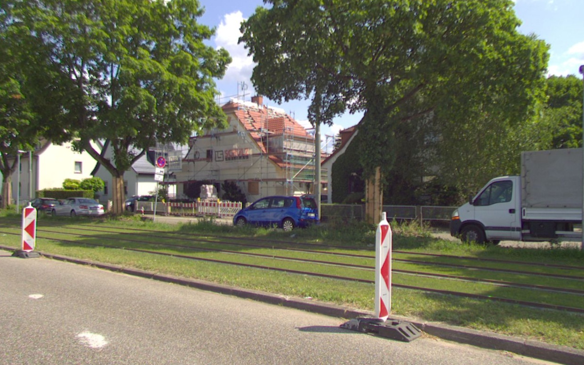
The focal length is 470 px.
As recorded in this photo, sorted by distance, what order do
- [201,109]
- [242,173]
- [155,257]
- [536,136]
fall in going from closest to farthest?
1. [155,257]
2. [536,136]
3. [201,109]
4. [242,173]

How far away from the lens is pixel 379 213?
54.7 ft

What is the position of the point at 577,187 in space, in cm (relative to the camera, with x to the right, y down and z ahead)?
(755, 12, 1290)

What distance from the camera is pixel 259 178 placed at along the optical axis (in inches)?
1505

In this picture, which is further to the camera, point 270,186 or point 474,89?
point 270,186

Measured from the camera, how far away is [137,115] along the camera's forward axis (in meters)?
26.2

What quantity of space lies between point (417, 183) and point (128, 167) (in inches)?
635

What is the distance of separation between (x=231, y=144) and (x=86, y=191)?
17880 mm

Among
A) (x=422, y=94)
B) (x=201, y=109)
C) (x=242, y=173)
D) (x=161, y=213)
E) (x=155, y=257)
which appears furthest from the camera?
(x=242, y=173)

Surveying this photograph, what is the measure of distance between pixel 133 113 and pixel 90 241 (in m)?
10.3

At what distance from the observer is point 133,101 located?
25415 millimetres

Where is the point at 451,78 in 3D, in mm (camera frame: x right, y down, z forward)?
(5482, -3502, 16502)

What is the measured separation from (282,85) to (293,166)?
22.3m

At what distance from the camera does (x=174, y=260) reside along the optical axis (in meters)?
10.8

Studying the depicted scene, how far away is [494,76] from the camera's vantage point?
1513 centimetres

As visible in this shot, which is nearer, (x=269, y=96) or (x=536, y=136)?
(x=269, y=96)

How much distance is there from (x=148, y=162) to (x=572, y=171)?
1785 inches

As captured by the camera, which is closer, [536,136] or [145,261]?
[145,261]

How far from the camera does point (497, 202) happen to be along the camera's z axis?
14267 mm

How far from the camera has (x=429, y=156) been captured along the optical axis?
24096 mm

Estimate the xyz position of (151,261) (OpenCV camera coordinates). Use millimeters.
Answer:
(-3216, 1747, 10500)

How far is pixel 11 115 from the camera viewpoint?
35228 millimetres

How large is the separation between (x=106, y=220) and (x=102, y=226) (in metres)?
1.83
